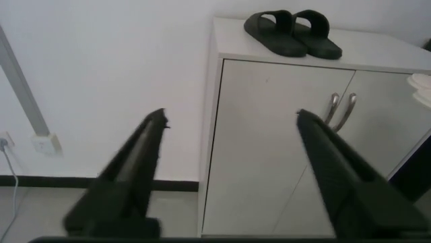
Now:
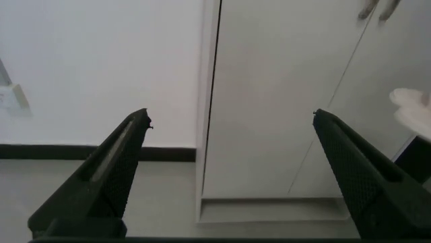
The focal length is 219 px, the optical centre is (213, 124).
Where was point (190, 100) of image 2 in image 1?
[194, 146]
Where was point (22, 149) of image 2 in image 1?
[55, 180]
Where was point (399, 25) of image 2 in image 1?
[350, 133]
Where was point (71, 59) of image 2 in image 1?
[98, 117]
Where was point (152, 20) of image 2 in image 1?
[165, 91]
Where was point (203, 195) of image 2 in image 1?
[203, 230]
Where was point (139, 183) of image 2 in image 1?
[150, 210]
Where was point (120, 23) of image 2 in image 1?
[139, 93]
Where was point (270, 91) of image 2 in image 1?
[254, 171]
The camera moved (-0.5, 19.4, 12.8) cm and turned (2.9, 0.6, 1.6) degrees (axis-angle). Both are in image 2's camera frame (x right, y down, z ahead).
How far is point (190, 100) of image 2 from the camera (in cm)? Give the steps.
Same point in image 1: (194, 146)
Lens distortion: small
Without the rotation = (194, 146) rotated by (-2.9, -0.6, -1.6) degrees = (192, 158)
Disparity in y = 158 - 100 = 58 px
Pixels from centre = 158 - 124 = 34 px
Depth = (focal length · move down - pixels from centre · move ahead) / disparity = (219 · 19.4 - 34 · 12.8) / 58 = (4248.6 - 435.2) / 58 = 3813.4 / 58 = 65.7 cm
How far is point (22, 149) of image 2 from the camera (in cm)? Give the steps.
Same point in image 1: (55, 180)
Lens distortion: small
Without the rotation = (55, 180) rotated by (-2.9, -0.6, -1.6) degrees = (51, 197)
Disparity in y = 197 - 149 = 48 px
Pixels from centre = 197 - 124 = 73 px
Depth = (focal length · move down - pixels from centre · move ahead) / disparity = (219 · 19.4 - 73 · 12.8) / 48 = (4248.6 - 934.4) / 48 = 3314.2 / 48 = 69.0 cm
